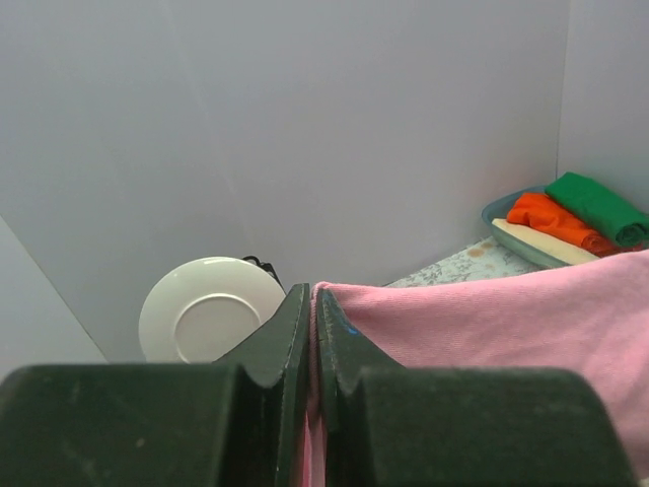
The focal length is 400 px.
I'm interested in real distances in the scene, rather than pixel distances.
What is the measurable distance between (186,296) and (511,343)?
422 millimetres

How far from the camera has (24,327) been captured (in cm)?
63.0

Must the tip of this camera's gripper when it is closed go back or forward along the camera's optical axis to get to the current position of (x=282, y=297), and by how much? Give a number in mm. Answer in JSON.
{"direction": "forward", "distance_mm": 385}

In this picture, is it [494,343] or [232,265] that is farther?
[232,265]

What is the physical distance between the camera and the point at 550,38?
2.873 ft

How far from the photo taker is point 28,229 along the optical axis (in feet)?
2.32

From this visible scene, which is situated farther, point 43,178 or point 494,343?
point 43,178

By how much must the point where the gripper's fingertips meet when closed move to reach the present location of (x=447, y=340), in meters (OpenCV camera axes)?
(0.053, 0.019, 0.008)

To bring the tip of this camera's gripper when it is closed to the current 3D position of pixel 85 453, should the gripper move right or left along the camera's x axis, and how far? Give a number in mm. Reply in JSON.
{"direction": "left", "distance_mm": 16}

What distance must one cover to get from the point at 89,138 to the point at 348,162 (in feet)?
1.61

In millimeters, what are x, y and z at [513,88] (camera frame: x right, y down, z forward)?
(452, -363, 904)

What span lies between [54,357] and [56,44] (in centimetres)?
51.1

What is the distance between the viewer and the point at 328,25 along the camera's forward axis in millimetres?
723

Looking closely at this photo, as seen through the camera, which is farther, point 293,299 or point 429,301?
point 429,301

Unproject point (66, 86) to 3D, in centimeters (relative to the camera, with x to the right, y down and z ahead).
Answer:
(-40.5, -26.0, 63.7)

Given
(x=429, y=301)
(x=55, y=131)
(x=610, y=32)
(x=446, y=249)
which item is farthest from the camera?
(x=446, y=249)

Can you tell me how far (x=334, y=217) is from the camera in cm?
89.4

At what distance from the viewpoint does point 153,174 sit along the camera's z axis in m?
0.73

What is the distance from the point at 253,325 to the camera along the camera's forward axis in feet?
1.71

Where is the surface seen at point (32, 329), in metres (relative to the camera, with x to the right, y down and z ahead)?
(-0.468, 0.135, 0.648)

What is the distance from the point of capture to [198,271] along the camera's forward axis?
502 mm

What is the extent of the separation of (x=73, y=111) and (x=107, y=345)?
48.4cm

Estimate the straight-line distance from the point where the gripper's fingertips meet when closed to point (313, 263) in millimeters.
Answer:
777

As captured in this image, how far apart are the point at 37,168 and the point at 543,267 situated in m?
1.02

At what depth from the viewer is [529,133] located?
97.1cm

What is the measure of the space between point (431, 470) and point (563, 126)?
1.18 metres

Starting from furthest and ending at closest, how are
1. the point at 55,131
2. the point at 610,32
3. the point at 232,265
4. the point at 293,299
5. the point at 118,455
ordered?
the point at 610,32, the point at 55,131, the point at 232,265, the point at 293,299, the point at 118,455
